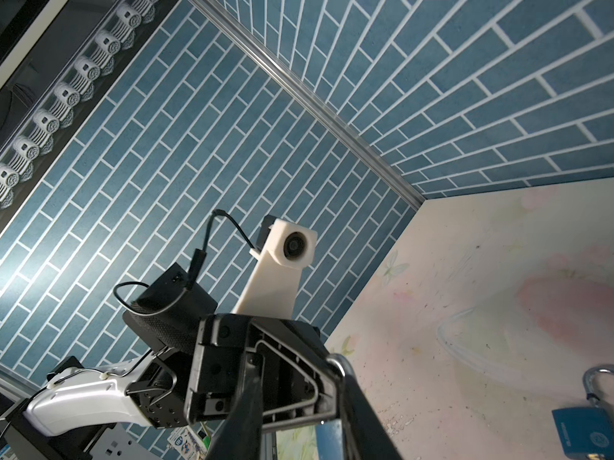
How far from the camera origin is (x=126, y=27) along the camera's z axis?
2.136 ft

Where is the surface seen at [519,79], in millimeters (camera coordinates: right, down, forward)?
(274, -182, 356)

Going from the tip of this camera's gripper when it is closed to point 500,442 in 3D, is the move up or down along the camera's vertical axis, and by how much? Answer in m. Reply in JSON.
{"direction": "down", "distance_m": 0.158}

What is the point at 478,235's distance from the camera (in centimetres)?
49.9

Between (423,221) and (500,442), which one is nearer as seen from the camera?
(500,442)

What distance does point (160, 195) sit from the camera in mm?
675

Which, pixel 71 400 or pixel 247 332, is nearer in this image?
pixel 247 332

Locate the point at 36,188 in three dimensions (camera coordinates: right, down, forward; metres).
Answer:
(-0.673, -0.096, 0.622)

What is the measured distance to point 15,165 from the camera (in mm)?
613

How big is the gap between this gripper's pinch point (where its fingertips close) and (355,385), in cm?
2.3

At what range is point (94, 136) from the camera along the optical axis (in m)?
0.64

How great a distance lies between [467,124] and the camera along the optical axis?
47.0 cm

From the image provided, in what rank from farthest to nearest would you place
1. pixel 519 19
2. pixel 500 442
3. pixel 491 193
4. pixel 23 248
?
pixel 23 248 > pixel 491 193 > pixel 519 19 > pixel 500 442

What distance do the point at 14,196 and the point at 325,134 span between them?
2.638ft

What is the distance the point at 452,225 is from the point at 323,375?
558mm

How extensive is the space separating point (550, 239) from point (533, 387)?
7.87 inches

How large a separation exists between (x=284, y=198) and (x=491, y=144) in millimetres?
472

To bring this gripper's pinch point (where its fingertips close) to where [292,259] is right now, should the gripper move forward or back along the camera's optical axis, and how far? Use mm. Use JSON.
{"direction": "forward", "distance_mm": 94}

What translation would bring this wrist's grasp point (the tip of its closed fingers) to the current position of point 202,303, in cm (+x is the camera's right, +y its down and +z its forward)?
(-8.6, 0.6, 12.7)

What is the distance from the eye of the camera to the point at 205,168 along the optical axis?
0.69m

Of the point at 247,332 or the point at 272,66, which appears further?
the point at 272,66

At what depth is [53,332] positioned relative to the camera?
0.64 m

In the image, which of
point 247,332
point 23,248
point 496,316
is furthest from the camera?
point 23,248

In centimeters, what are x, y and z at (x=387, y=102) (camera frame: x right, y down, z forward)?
(16.5, -24.7, 55.8)

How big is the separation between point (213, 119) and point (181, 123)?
8.3 centimetres

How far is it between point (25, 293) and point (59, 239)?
153mm

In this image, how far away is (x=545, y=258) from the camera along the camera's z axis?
1.204ft
